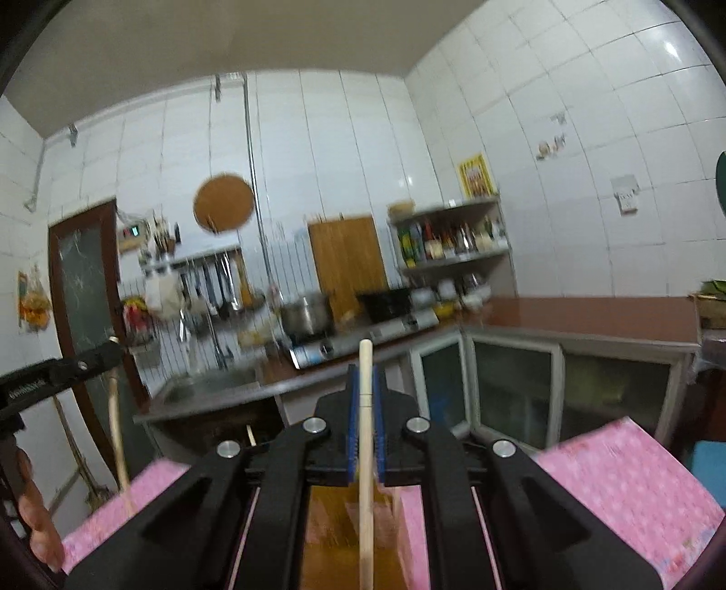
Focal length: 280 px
- Which lies at a shorter distance from the camera: point (299, 397) or point (523, 226)?
1: point (299, 397)
2: point (523, 226)
- 1
- Which of point (427, 430) and point (270, 251) is at the front, depth-wise?
1: point (270, 251)
2: point (427, 430)
- 2
- Camera distance of point (235, 369)?
1: 2.93 m
2: 1.27 m
3: 4.45 m
4: 1.93 m
- 2
- What's the camera's distance to point (375, 77)?
1: 2.78 m
2: 1.19 m
3: 0.78 m
4: 1.82 m
- 4
- Compute the norm of the vector from point (299, 397) to point (427, 430).
1: 1.08 m
2: 1.74 m
- 1
- what is distance of point (557, 181) to the camera
1: 1.13 m
2: 0.25 m
3: 0.53 m
- 1
- Between point (270, 251) and point (523, 226), how far is it?
1: 1.50 m
2: 1.00 m
3: 2.24 m
- 1
